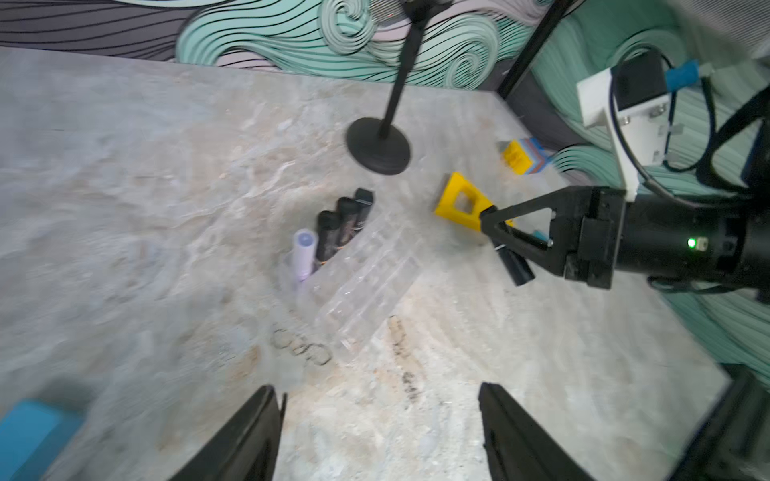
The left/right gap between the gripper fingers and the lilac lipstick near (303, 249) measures 56 mm to the left.
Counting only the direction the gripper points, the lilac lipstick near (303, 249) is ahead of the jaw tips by 113 mm.
